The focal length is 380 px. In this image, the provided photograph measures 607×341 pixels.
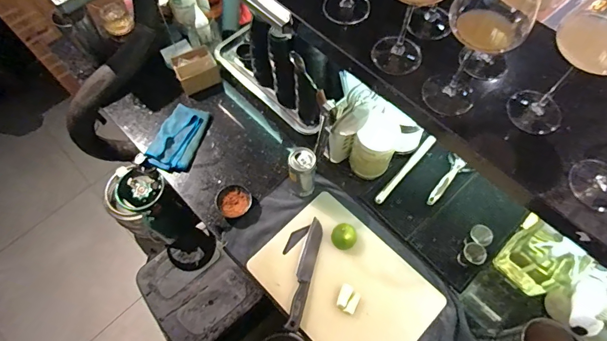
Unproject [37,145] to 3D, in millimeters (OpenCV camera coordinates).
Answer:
(-1158, -110, 1635)

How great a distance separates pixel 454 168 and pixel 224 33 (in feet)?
2.239

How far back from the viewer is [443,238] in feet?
2.615

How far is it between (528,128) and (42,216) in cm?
170.1

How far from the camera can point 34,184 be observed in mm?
1557

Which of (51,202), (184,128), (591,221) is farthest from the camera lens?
(51,202)

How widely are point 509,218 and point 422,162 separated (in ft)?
0.719

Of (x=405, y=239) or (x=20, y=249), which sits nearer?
(x=405, y=239)

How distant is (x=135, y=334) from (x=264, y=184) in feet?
2.986

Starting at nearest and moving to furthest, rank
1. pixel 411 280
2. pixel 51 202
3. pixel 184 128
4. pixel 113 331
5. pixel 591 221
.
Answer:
pixel 591 221, pixel 411 280, pixel 184 128, pixel 113 331, pixel 51 202

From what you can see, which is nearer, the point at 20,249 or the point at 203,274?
the point at 203,274

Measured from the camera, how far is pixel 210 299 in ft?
3.491

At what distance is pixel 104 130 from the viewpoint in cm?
103.1

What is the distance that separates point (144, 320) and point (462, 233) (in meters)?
1.169

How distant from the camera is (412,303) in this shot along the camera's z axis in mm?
736

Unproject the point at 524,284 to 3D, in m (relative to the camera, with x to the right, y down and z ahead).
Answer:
(0.454, 0.234, 0.771)

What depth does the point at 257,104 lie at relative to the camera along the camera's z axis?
3.217 feet

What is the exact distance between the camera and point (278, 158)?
0.897m

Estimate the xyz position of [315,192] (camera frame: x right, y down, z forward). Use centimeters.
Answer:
(2.7, 5.0, 84.4)

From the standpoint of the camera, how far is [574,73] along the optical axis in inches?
22.94

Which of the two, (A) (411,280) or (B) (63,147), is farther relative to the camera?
(B) (63,147)

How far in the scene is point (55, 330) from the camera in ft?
4.371

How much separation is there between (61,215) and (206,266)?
2.726 feet
